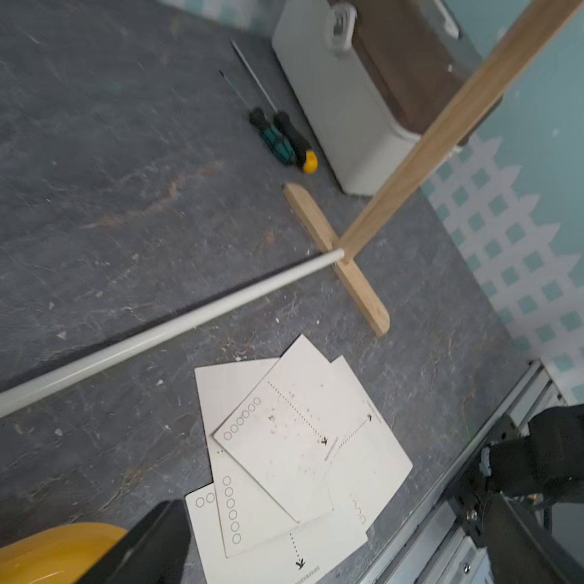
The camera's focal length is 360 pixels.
Input: Must the end effector translate rightward to align with the white rod? Yes or no?
Output: No
Input: If we only count the gripper's forward direction, how far is the white rod from the fingertips, in cm?
Output: 14.1
